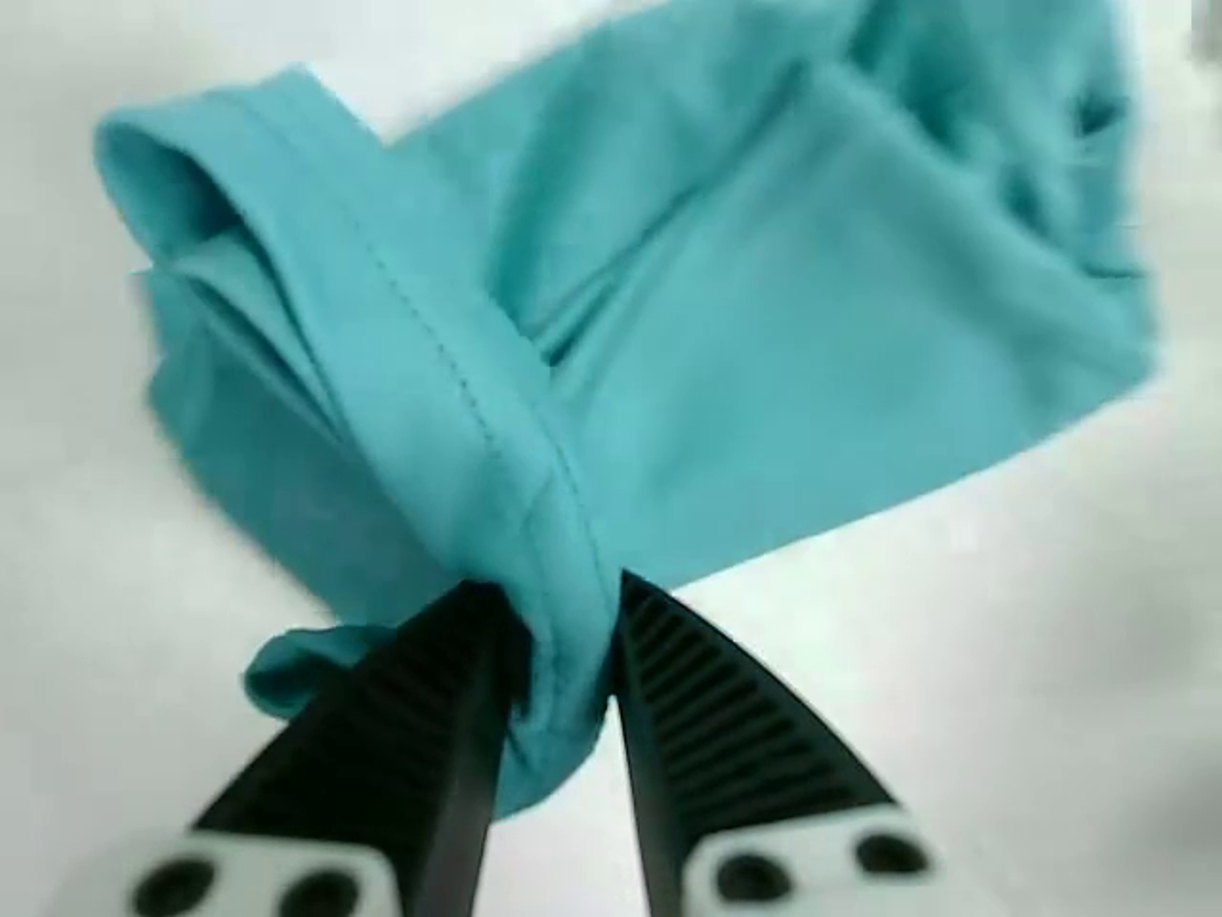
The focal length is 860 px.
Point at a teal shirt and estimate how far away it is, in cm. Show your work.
Location: (802, 365)
Edges: (196, 481), (1151, 303)
Size in the image = sqrt((1151 - 196)**2 + (481 - 303)**2) = 971 px
True size ~ 23.8 cm
Depth = focal length * true size / size in the image = 860 * 23.8 / 971 = 21.1 cm
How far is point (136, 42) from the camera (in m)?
0.192
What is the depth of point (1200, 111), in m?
0.190
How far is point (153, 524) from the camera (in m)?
0.228
